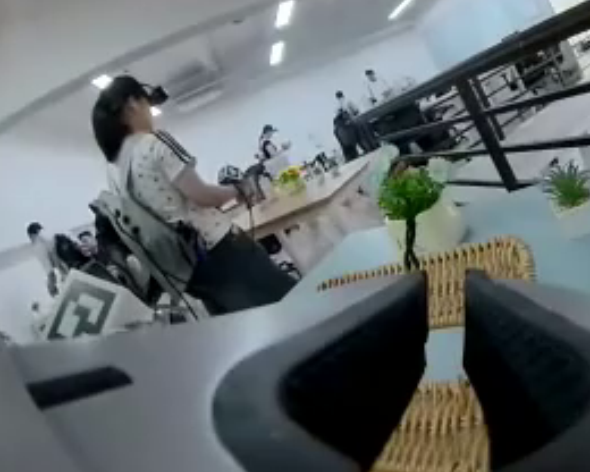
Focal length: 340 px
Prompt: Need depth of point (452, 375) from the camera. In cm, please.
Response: Its depth is about 31.1 centimetres.

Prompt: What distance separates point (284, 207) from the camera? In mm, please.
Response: Depth: 1988 millimetres.

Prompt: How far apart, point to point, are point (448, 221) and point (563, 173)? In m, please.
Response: approx 0.201 metres

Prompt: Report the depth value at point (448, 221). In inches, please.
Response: 19.5 inches or so.

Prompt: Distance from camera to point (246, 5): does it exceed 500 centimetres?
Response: No

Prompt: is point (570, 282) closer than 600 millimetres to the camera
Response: Yes

